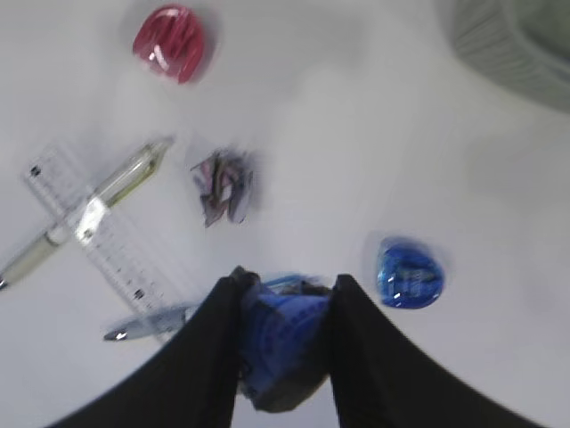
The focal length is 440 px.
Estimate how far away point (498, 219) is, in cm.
30.2
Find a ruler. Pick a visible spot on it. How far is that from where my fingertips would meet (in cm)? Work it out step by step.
Where the fingertips would meet: pixel (282, 288), depth ≈ 12.1 cm
Ruler: pixel (109, 242), depth ≈ 29.2 cm
Forward = object depth − fingertip depth = 29.2 − 12.1 = 17.1 cm
Right of the fingertips ≈ -11.6 cm
Down from the fingertips ≈ 0.5 cm
Distance = √(forward² + right² + down²) = √(17.1² + (-11.6)² + 0.5²) = 20.7 cm
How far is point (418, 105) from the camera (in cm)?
29.1
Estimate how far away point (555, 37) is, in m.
0.29
